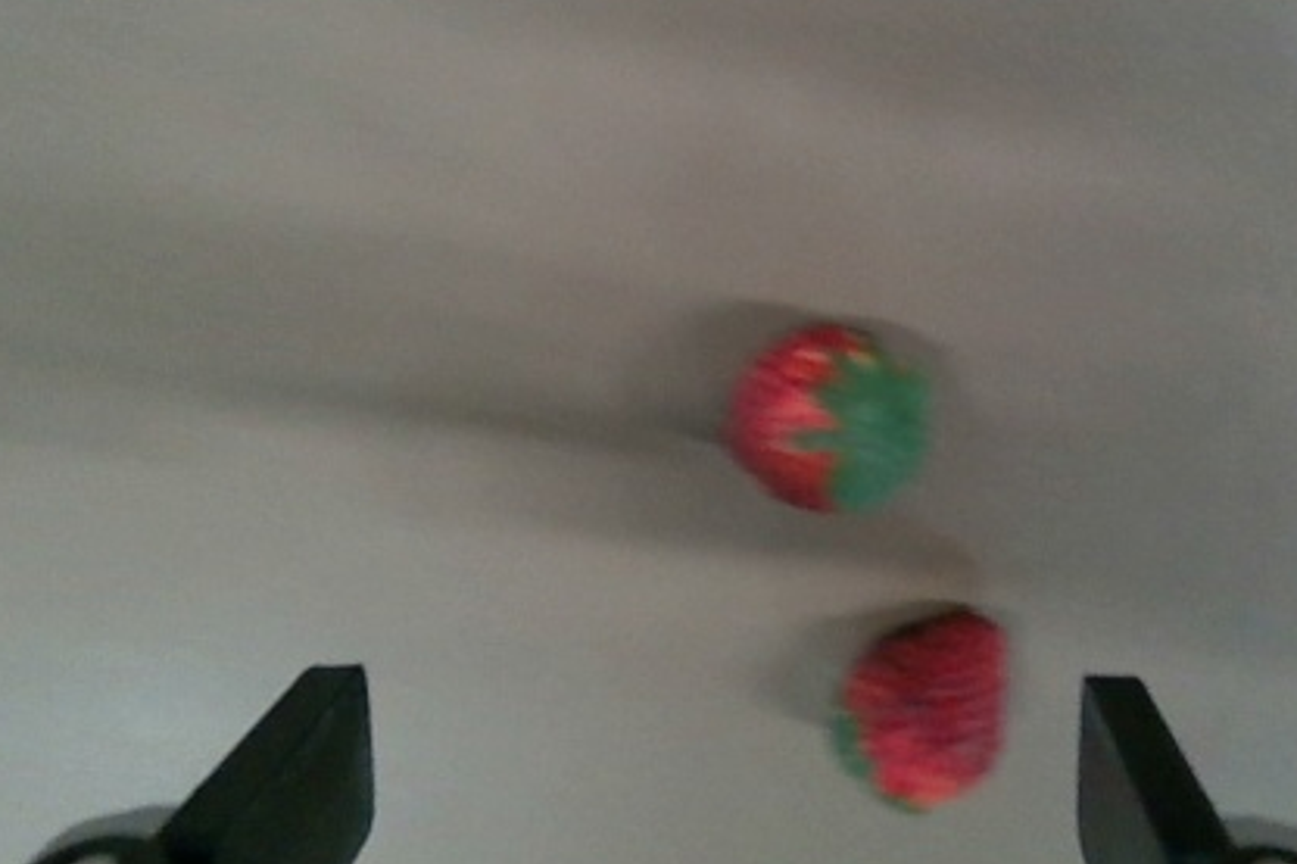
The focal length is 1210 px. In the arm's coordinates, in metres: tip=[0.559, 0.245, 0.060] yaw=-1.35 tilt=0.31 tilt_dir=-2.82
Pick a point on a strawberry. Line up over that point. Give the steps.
Strawberry: at (824, 422)
Spot straight below the gripper: (740, 437)
Error right in the picture ≈ 0.014 m
Error up in the picture ≈ 0.019 m
Picture right, in the arm's axes = (cos(yaw), sin(yaw)) = (cos(-1.35), sin(-1.35)) = (0.219, -0.976)
Picture up, in the arm's axes = (-sin(yaw), cos(yaw)) = (0.976, 0.219)
Move = error right * picture right + error up * picture up = 0.014 * (0.219, -0.976) + 0.019 * (0.976, 0.219) = (0.022, -0.010) m
Target = tip + move = (0.559, 0.245) + (0.022, -0.010) = (0.581, 0.235) m
Distance to move = sqrt(0.022^2 + (-0.010)^2) = 0.024 m
Already lined up (within 0.02 m)? 0.024 >= 0.02, so no
